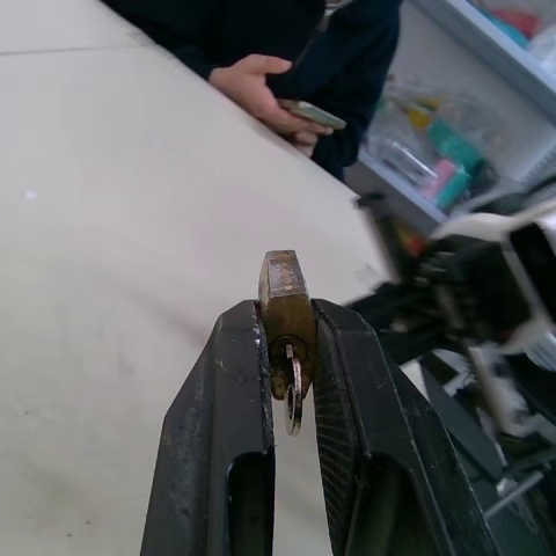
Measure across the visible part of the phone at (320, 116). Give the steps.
True size ≈ 9.6 cm
Edge pixels: (281, 100), (345, 126)
Apparent size = √((345 - 281)² + (126 - 100)²) = 69 px
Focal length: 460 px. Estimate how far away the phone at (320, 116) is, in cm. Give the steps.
Distance from the camera = focal length · true size / apparent size = 460 · 9.6 / 69 = 64.0 cm
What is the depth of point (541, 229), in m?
0.15
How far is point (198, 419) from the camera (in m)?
0.07
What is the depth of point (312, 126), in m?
0.64
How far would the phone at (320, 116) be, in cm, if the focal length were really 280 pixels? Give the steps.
Distance from the camera = focal length · true size / apparent size = 280 · 9.6 / 69 = 39.0 cm
